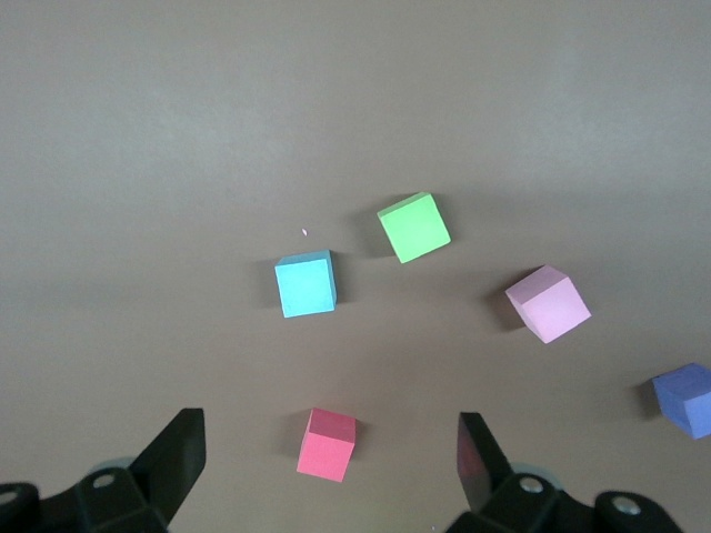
The sideways and vertical offset from the gripper's axis to the pink block at (329, 439) is 2.7 centimeters left and 18.1 centimeters down.
Along the tool axis, the pink block at (329, 439) sits beyond the tool tip by 36.1 centimeters.
